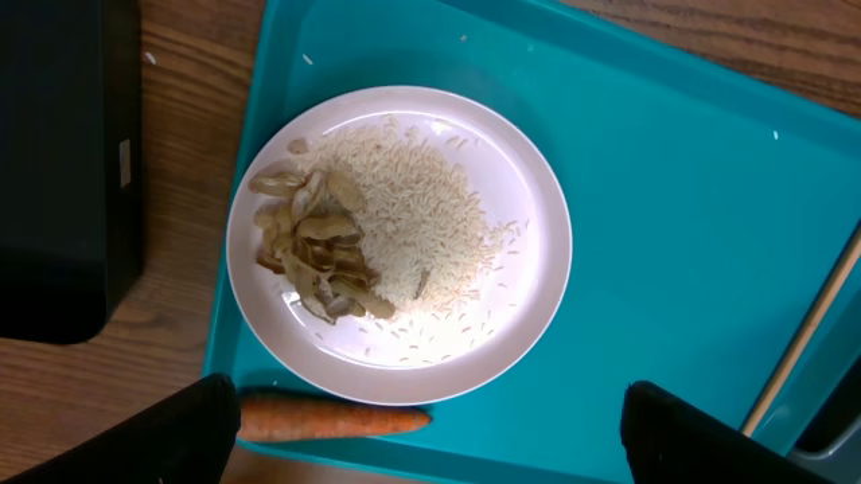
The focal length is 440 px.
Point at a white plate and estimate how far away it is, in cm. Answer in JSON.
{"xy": [413, 362], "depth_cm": 27.9}
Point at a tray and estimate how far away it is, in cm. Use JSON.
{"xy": [706, 166], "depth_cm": 25.3}
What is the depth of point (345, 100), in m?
0.20
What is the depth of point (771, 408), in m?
0.32
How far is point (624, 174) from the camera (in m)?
0.25
